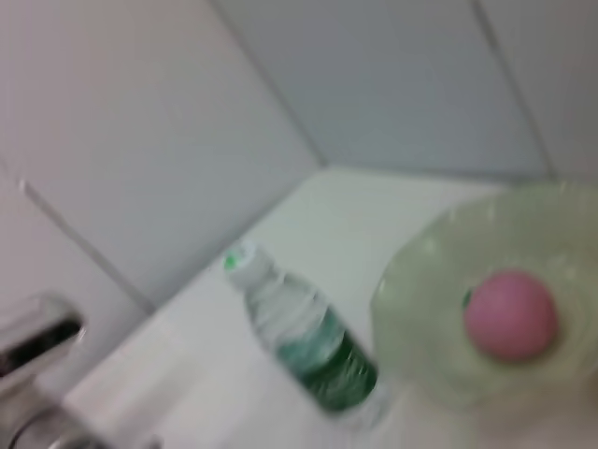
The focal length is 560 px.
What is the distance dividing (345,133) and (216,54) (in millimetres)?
213

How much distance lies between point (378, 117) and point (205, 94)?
26.1 centimetres

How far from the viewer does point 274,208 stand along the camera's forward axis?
0.877m

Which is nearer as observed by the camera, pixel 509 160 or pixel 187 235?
pixel 509 160

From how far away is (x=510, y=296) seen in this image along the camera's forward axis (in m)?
0.393

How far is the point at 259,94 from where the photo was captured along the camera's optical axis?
83.7 cm

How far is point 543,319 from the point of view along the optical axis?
1.269 ft

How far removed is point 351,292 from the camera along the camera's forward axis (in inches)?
23.48

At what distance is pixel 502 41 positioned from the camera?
47.7 centimetres

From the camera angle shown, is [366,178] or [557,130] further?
[366,178]

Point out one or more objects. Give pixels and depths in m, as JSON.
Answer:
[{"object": "bottle", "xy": [309, 350], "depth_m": 0.397}]

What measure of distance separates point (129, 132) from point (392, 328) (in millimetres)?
483

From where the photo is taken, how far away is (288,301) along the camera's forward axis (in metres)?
0.393

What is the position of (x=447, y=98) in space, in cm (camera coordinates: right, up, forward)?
(14.4, 13.0, 57.9)

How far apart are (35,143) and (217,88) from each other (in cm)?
24.9

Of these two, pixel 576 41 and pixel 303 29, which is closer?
pixel 576 41

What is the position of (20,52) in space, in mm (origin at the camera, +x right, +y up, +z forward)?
(-343, 208, 687)

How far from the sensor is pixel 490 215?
0.494 m
